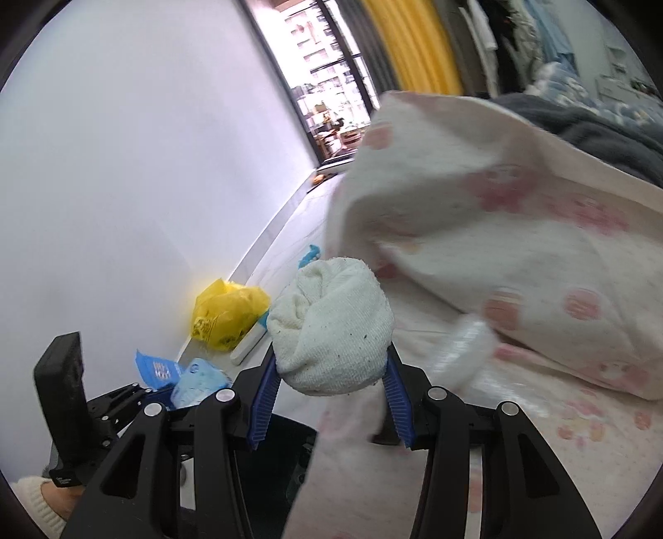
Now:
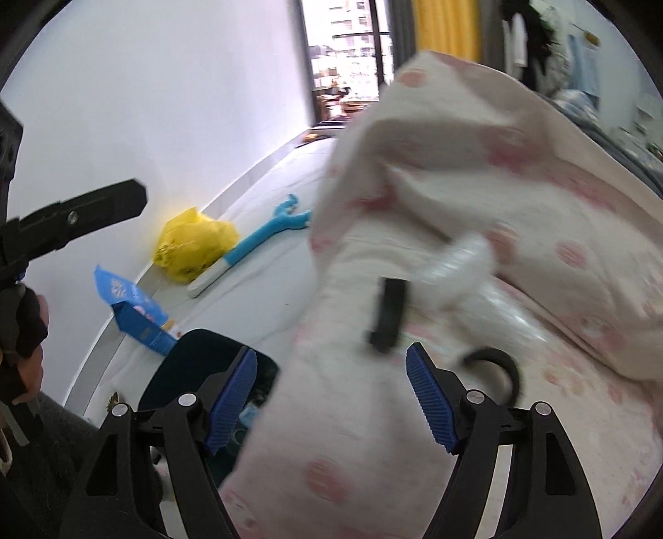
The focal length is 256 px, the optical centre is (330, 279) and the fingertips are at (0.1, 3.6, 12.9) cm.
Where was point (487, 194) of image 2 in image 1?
[485, 254]
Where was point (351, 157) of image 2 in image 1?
[340, 239]
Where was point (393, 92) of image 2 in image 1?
[362, 161]
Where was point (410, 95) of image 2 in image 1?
[381, 160]
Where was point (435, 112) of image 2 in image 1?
[410, 175]
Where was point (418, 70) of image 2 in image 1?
[382, 124]
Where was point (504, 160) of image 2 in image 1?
[498, 202]
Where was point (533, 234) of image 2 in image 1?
[537, 292]
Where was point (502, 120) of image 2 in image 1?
[484, 159]
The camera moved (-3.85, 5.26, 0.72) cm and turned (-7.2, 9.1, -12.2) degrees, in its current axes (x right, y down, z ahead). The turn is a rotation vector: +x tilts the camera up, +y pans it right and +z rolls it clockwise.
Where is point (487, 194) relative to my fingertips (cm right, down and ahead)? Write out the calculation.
Match in image 1: (485, 254)
Lens distortion: too large to triangulate
Depth ≈ 17.7 cm
Right of the camera ≈ 13.2 cm
Down from the camera ≈ -7.2 cm
Offset = (right, down, depth) - fingertips = (13.2, -7.2, 17.7) - (0.1, 3.6, 12.9) = (13.1, -10.8, 4.8) cm
Between the fingers? no
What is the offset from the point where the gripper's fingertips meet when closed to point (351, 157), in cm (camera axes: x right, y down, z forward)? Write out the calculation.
Match in image 1: (340, 239)
Lens distortion: too large to triangulate
Depth ≈ 23.4 cm
Right of the camera ≈ 2.1 cm
Down from the camera ≈ -12.2 cm
Offset = (right, down, depth) - fingertips = (2.1, -12.2, 23.4) - (0.1, 3.6, 12.9) = (2.0, -15.8, 10.5) cm
Between the fingers? no
